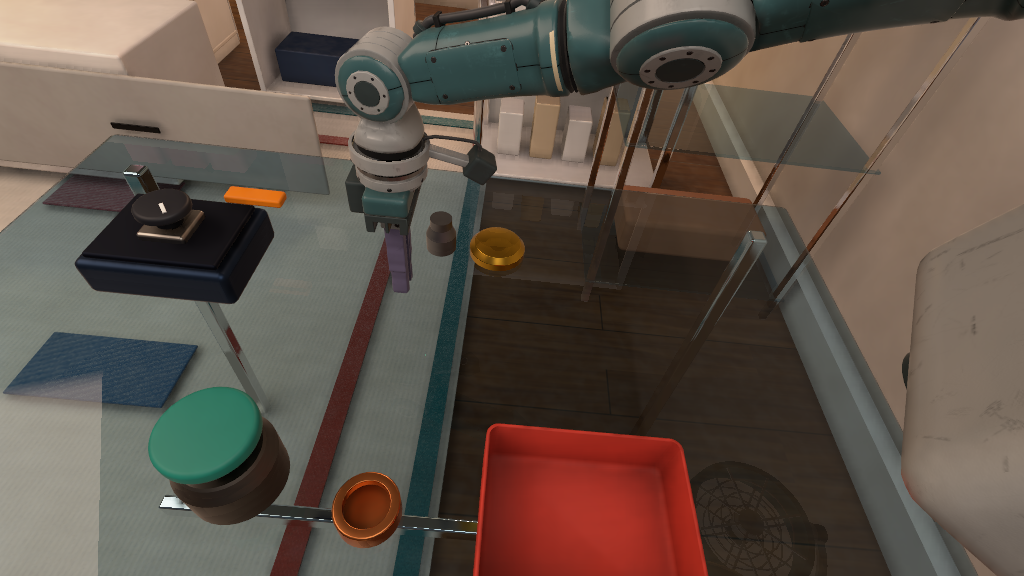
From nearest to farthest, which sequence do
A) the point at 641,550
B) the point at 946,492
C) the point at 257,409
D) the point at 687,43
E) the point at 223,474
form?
the point at 946,492, the point at 687,43, the point at 223,474, the point at 257,409, the point at 641,550

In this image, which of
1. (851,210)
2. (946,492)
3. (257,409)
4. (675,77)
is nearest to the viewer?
(946,492)

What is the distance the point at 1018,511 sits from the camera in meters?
0.131

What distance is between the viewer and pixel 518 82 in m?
0.350

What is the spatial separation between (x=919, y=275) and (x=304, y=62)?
2.358 m

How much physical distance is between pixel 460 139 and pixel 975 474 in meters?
0.390

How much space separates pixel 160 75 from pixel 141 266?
140.1 cm

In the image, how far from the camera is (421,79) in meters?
0.364

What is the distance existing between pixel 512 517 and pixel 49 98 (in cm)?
184.0

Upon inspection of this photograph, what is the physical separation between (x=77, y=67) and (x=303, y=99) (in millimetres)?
626

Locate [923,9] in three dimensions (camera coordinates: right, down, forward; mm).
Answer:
(213, -144, 258)

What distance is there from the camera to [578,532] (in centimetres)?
40.1

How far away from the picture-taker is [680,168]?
6.998 ft

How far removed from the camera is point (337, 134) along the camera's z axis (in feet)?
6.652

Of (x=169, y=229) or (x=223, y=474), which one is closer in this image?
(x=223, y=474)

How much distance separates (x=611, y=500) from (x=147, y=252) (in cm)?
50.1

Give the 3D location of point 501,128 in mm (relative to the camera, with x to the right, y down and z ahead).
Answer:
(-40, -604, 1885)

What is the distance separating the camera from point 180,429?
345 mm

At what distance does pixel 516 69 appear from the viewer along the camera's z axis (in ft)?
1.130

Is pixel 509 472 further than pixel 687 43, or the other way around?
pixel 509 472

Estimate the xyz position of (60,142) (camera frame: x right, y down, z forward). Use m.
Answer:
(-1.400, -0.451, 1.543)

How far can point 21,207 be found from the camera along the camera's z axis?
1576mm

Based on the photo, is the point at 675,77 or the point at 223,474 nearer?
the point at 675,77
